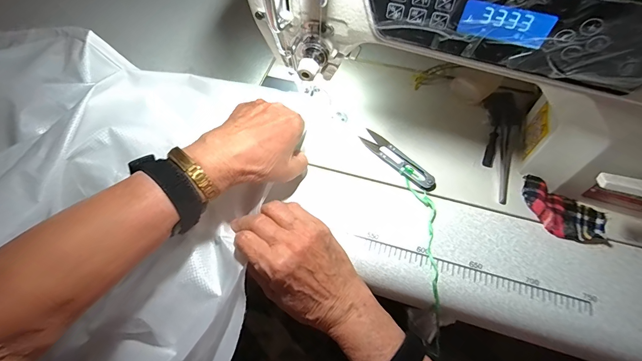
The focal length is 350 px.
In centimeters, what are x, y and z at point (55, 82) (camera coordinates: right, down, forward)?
(-28.4, -10.4, 37.1)

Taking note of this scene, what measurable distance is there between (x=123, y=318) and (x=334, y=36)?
313 millimetres

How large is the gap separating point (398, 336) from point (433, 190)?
0.494 feet

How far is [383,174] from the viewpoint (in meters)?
0.377

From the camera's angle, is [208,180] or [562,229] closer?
[208,180]

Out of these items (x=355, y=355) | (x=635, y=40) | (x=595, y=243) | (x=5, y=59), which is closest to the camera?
(x=635, y=40)

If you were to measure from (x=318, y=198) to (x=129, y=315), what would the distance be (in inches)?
8.14

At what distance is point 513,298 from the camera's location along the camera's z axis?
0.311 m

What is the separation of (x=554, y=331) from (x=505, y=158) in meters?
0.173

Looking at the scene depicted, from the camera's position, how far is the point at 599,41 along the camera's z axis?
0.715 ft

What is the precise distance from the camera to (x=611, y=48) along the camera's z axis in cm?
21.8

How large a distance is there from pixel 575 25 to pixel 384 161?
20.3cm

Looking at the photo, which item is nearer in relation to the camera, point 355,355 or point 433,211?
point 355,355

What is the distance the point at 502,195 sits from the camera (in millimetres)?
361

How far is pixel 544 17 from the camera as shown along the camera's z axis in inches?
8.73

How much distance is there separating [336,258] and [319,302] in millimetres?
42

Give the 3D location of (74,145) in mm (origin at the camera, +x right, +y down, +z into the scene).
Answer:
(-237, -33, 333)

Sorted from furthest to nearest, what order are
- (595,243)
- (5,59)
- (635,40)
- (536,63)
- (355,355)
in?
(5,59) → (595,243) → (355,355) → (536,63) → (635,40)

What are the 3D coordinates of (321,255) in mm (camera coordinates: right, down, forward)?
(0, 65, 299)

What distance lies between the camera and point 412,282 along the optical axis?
12.76 inches

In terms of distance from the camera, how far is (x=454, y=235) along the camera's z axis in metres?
0.341

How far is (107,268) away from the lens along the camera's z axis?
0.241 metres
